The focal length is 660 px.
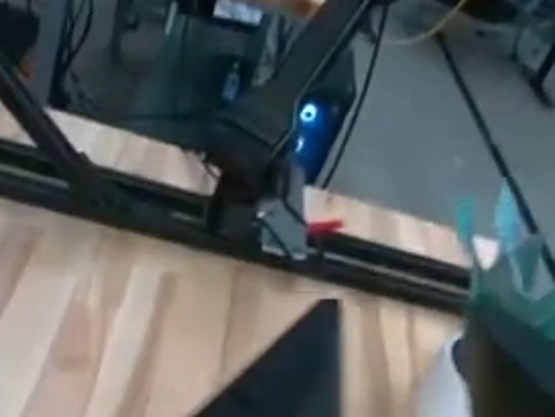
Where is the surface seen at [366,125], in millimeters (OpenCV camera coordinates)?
(466, -427, 3377)

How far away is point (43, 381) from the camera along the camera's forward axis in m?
0.532

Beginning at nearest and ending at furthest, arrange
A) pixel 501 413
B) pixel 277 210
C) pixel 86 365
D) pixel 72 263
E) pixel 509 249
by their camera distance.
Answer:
pixel 501 413 → pixel 509 249 → pixel 86 365 → pixel 72 263 → pixel 277 210

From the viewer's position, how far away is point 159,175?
2.584 ft

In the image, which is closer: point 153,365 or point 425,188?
point 153,365

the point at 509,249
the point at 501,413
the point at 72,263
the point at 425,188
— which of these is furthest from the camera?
the point at 425,188

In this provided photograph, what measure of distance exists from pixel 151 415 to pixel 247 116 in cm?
27.7

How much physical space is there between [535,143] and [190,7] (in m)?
2.851

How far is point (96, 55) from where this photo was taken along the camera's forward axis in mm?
2835

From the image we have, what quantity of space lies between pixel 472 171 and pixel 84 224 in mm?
2911

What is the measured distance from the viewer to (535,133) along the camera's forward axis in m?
4.034

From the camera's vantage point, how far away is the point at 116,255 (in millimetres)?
670

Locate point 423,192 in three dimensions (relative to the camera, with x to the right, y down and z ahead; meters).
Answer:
(0.675, -0.075, 2.987)

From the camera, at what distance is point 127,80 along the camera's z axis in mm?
2754

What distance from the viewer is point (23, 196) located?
2.262ft

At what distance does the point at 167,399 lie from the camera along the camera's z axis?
550 millimetres

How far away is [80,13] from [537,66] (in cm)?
409.8

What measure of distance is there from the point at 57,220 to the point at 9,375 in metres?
0.196

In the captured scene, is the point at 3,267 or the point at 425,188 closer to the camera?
the point at 3,267

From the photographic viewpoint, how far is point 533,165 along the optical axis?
3606mm

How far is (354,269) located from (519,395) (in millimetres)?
681

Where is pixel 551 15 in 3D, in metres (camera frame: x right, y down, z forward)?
(2.016, -1.420, 4.666)

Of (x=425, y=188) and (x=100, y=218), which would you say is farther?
(x=425, y=188)
